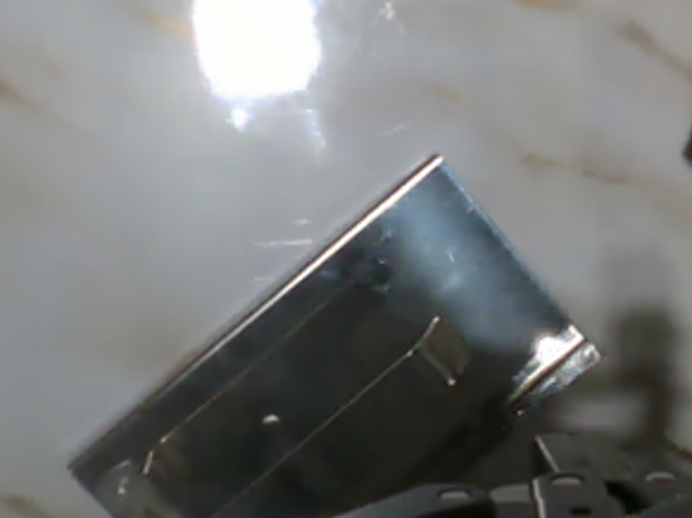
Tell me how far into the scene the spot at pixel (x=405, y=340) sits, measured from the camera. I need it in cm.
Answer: Measured from the camera, the spot at pixel (x=405, y=340) is 41.5 centimetres away.
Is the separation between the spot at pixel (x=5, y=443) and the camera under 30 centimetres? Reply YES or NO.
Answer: NO
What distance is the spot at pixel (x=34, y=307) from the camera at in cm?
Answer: The distance from the camera to the spot at pixel (x=34, y=307) comes out to 41.3 centimetres.
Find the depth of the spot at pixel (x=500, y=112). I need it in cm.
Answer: The distance from the camera to the spot at pixel (x=500, y=112) is 41.4 centimetres.
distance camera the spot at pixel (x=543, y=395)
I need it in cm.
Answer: From the viewpoint of this photo, the spot at pixel (x=543, y=395) is 42.1 centimetres away.
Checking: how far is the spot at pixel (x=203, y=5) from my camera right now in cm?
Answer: Measured from the camera, the spot at pixel (x=203, y=5) is 40.6 centimetres away.
